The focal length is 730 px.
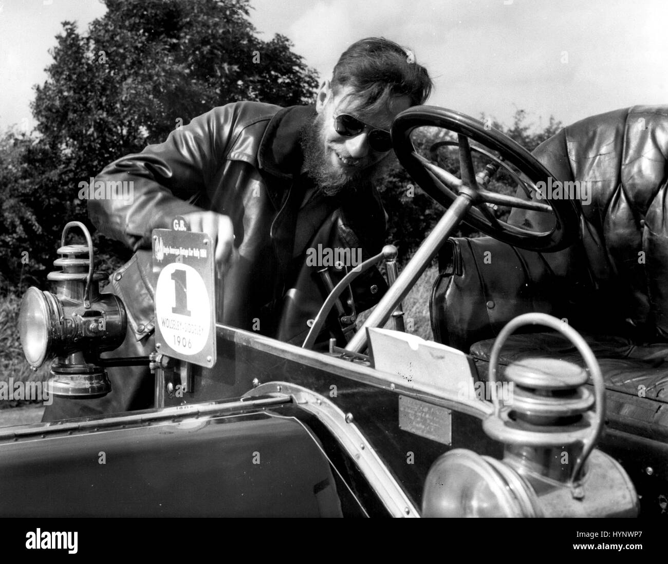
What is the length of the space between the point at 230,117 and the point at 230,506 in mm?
1812

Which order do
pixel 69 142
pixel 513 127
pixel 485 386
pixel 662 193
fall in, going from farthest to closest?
pixel 69 142
pixel 513 127
pixel 662 193
pixel 485 386

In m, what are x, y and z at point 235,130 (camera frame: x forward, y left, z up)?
(2.64, 0.36, 0.55)

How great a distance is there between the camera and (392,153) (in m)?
2.67

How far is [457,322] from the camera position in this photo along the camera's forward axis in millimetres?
2170

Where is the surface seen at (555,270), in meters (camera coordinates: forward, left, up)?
(2.28, -0.69, 0.03)

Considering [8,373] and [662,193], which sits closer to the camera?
[662,193]

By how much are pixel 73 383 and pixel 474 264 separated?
1187 mm

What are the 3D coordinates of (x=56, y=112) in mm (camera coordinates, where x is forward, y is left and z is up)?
(4383, 1668, 1017)

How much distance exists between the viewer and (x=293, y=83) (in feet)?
11.6

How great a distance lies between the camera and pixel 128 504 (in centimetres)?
106

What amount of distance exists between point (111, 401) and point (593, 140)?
5.98ft

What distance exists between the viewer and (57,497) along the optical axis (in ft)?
3.39

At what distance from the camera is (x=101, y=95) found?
14.0 ft

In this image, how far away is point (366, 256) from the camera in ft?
9.04

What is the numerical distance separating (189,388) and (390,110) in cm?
113

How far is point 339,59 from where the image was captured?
8.14 ft

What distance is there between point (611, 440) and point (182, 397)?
90 cm

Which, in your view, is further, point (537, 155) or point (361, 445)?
point (537, 155)

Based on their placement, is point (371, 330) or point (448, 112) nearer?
point (371, 330)

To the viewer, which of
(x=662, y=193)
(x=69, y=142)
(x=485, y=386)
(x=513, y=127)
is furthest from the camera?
(x=69, y=142)

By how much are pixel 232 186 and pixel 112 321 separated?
0.95 meters

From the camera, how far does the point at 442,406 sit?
3.54 feet
